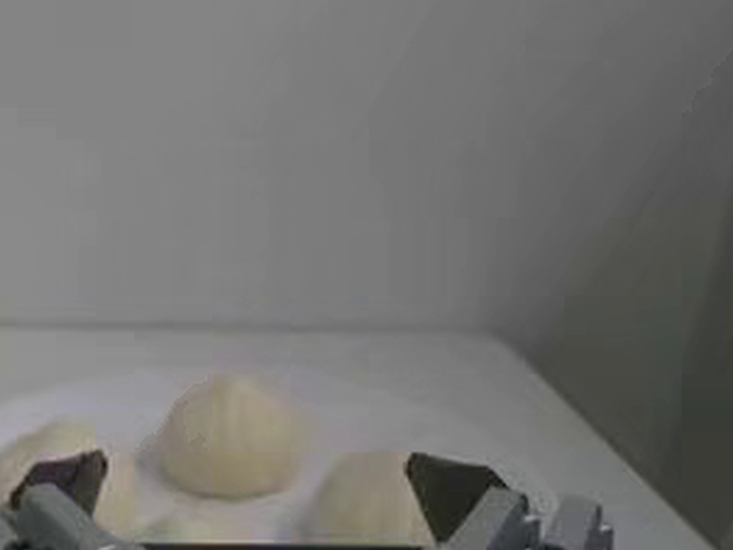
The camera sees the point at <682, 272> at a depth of 0.679 m.
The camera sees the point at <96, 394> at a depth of 0.450 m.
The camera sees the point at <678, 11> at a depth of 0.609 m.
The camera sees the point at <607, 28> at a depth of 0.603 m.
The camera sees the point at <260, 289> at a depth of 0.611 m.
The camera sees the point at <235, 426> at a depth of 0.387 m.
